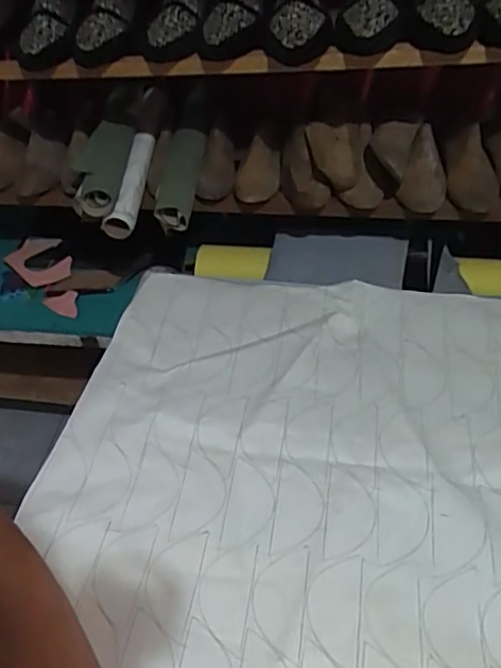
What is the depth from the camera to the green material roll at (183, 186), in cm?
103.8
